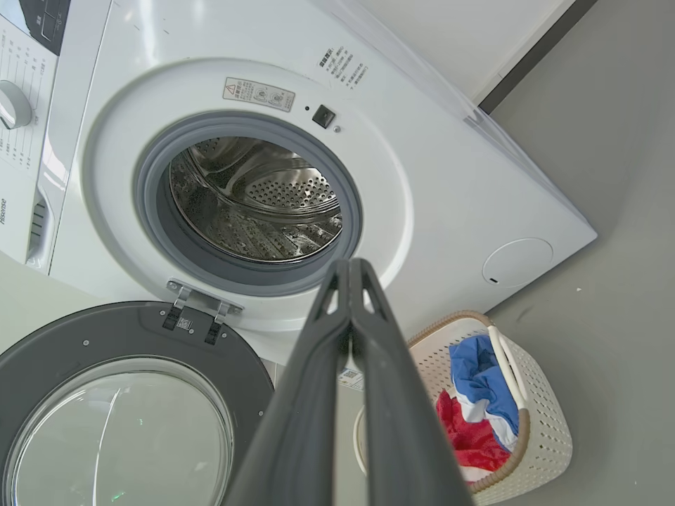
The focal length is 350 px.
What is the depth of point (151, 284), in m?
0.623
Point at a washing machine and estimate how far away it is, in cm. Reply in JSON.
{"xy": [226, 99], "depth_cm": 41.8}
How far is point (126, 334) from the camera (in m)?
0.550
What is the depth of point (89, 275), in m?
0.586
